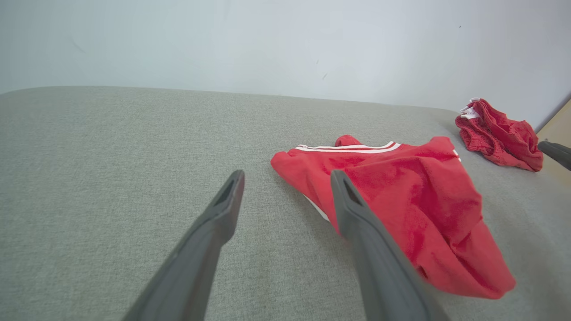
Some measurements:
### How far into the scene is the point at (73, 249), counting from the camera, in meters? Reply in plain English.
The depth of the point at (73, 249) is 0.151 m.

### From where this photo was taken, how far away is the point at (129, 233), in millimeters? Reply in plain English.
The camera is separated from the point at (129, 233) by 167 mm.

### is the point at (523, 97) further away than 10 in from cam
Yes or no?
yes

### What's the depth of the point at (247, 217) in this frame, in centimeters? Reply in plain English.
Relative to the camera, the point at (247, 217) sits at a depth of 19.5 cm.

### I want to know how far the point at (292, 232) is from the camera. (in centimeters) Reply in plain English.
The point at (292, 232) appears at a camera distance of 19.3 cm.

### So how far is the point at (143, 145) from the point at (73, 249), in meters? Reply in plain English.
Measured in 3D, the distance from the point at (143, 145) to the point at (73, 249) is 0.120 m.

